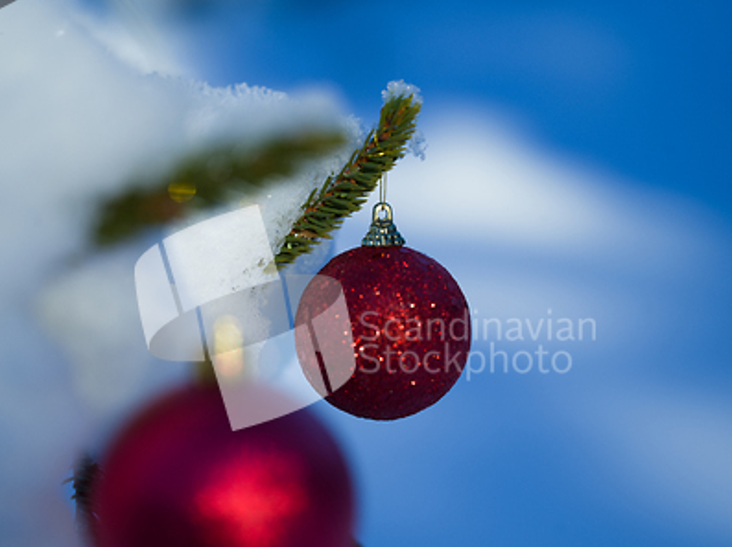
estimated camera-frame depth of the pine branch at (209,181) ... 158 mm
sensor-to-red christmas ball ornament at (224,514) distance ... 148 mm
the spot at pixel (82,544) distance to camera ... 183 mm
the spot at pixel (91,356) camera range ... 169 mm
